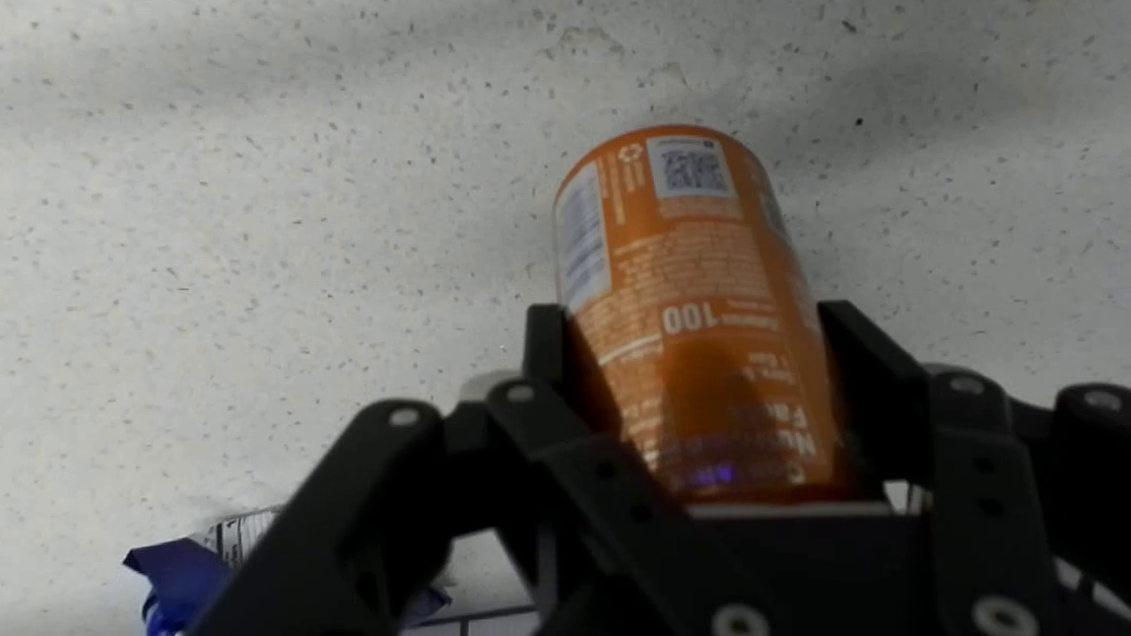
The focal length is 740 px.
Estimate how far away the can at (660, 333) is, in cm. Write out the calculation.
Physical size ≈ 4.6 cm
Edges: (578, 355), (808, 296)
Apparent size = √((808 − 578)² + (355 − 296)²) = 237 px
Depth = focal length × physical size / apparent size = 740 × 4.6 / 237 = 14.4 cm
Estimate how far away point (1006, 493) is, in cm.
9.0
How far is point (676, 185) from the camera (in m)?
0.151
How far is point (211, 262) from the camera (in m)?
0.281
